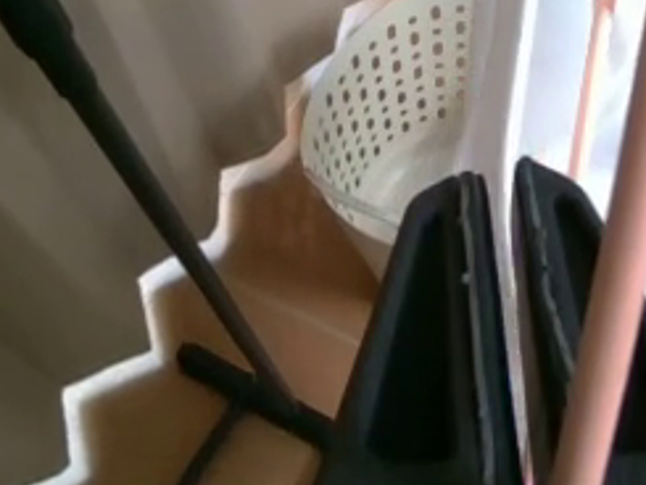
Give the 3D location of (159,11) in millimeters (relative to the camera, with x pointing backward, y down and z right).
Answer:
(-1023, -268, -186)

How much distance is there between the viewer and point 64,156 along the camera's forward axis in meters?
1.012

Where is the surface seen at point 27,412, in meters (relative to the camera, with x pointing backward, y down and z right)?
(-1.170, 0.221, -0.378)

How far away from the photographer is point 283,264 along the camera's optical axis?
1.349 metres

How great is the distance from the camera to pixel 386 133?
1.256m

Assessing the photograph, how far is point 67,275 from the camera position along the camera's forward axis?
3.658ft

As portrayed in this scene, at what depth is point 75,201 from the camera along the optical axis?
1061mm

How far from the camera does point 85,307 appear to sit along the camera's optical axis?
3.869 feet

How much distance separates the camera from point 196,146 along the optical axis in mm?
1218

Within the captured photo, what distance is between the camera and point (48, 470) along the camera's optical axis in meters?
1.249

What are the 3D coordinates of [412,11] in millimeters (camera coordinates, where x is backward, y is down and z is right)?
(-1133, -307, 121)

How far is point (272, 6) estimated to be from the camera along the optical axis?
1.212 metres

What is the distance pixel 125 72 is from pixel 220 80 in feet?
0.621

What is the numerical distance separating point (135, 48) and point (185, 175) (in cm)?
24.8
